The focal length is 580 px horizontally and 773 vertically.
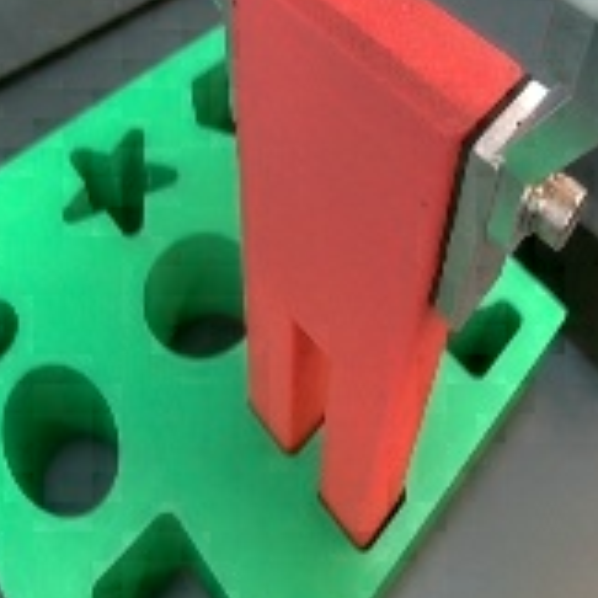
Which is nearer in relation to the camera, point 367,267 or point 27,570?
point 367,267

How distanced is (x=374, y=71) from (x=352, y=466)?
0.340 feet

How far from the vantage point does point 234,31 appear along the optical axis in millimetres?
136

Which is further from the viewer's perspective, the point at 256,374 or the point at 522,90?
the point at 256,374

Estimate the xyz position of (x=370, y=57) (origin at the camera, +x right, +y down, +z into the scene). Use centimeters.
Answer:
(1.4, -3.5, 11.0)

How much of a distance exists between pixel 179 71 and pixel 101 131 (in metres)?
0.05

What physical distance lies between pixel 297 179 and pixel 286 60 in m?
0.02

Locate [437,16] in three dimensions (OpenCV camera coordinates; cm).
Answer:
(2.8, -4.3, 11.7)

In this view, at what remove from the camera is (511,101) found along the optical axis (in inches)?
4.22

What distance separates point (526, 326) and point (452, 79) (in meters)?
0.17

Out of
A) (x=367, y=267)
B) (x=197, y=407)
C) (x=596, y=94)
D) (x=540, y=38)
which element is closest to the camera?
(x=596, y=94)

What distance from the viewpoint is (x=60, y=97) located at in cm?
38.5

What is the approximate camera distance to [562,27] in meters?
0.09

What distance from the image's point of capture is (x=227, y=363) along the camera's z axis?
241mm

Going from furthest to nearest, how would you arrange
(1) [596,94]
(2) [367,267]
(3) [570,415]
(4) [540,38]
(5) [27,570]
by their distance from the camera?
(4) [540,38], (3) [570,415], (5) [27,570], (2) [367,267], (1) [596,94]

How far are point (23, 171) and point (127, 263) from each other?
2.74 inches

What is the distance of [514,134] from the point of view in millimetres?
103

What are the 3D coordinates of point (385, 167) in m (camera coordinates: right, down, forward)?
(0.018, -0.020, 0.116)

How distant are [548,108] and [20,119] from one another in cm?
36.1

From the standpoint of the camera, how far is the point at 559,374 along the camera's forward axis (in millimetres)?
306

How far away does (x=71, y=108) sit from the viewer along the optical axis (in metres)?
0.38

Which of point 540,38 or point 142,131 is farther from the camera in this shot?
point 540,38

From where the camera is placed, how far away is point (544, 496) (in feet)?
0.90
